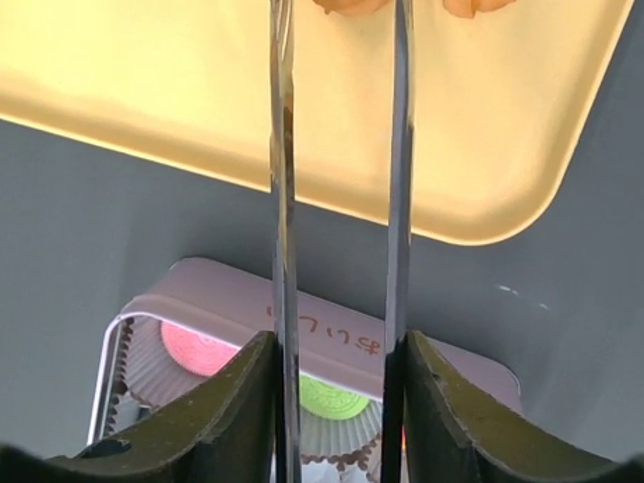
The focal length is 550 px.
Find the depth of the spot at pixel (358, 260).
25.0 cm.

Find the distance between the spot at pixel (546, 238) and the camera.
23.2 cm.

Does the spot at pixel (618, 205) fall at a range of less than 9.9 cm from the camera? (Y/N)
N.

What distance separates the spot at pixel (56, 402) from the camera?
30.9 cm.

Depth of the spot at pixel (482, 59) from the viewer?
21.2 cm.

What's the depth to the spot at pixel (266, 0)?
22.1 cm.

